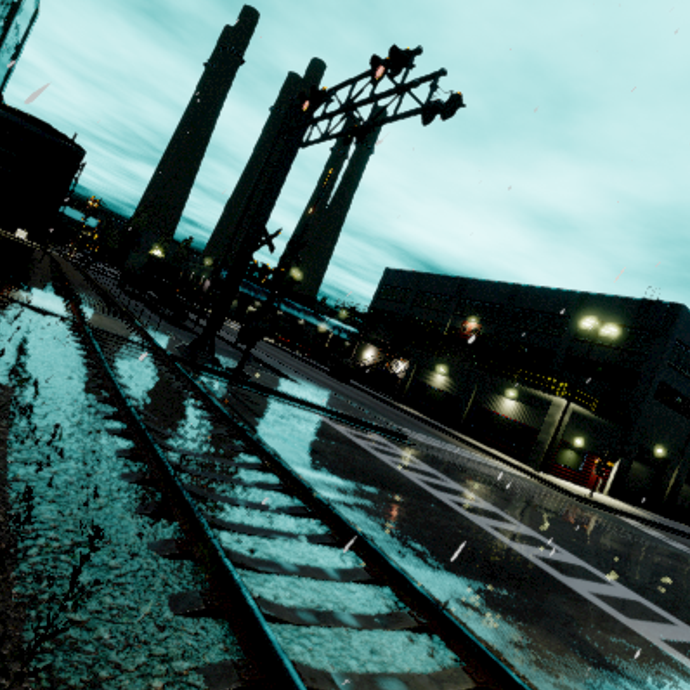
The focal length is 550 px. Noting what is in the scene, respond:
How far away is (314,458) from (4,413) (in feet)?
20.4

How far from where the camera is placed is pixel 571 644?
687cm

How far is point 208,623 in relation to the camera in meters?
3.92

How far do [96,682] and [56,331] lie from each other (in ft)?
39.2

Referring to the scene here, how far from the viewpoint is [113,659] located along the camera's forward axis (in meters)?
3.26

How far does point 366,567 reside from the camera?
232 inches

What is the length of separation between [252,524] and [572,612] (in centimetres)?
541

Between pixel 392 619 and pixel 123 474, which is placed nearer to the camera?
pixel 392 619

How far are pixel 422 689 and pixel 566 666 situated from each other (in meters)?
2.99

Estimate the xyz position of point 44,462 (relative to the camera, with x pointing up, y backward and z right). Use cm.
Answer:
(-121, -590, -304)

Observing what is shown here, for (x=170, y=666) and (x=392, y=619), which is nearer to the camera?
(x=170, y=666)

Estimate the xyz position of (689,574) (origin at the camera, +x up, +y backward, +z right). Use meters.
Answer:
(-7.69, -17.58, 11.53)

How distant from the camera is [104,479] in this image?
5782 millimetres

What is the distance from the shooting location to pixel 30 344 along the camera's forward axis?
11488mm

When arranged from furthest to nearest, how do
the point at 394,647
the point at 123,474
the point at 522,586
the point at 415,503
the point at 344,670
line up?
the point at 415,503 > the point at 522,586 > the point at 123,474 > the point at 394,647 > the point at 344,670

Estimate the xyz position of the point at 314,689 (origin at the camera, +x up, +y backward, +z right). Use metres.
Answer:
(-2.20, -3.53, -0.18)

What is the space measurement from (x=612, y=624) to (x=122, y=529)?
25.1 feet

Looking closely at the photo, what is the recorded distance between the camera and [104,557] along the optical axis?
4.36 meters

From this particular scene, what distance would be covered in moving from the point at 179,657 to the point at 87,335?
38.6ft

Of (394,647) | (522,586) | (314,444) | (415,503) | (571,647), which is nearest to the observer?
(394,647)

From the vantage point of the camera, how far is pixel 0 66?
34.7 metres

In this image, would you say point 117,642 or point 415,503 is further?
point 415,503

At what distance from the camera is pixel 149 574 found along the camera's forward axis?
4259 mm
